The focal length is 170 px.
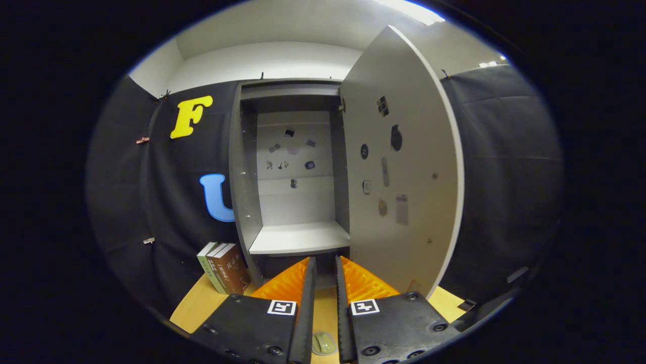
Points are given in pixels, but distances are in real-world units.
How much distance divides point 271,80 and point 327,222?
67.6 centimetres

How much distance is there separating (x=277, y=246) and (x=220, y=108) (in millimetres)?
908

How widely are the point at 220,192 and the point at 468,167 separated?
138.9 centimetres

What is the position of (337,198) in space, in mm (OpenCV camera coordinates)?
(43, 47, 693)

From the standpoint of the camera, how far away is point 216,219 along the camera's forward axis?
684 mm

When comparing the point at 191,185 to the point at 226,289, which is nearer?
the point at 226,289

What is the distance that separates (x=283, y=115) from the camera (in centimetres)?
66.0

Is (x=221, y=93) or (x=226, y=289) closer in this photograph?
(x=226, y=289)

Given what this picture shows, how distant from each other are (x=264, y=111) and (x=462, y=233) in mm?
1340

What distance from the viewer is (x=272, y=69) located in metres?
0.86

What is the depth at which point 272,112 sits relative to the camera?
0.63m

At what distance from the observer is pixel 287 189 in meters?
0.68

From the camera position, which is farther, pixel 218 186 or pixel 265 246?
pixel 218 186

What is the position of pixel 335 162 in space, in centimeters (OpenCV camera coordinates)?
(3.4, -12.5, 68.2)

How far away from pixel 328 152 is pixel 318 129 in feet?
0.45

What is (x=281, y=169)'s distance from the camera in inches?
26.40

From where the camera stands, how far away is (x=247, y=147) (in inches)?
19.89

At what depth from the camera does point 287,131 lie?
671 mm

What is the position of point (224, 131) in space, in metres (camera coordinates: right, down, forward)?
(-0.553, -0.356, 0.722)

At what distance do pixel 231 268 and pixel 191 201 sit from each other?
1.568 ft

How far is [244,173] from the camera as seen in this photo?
18.60 inches
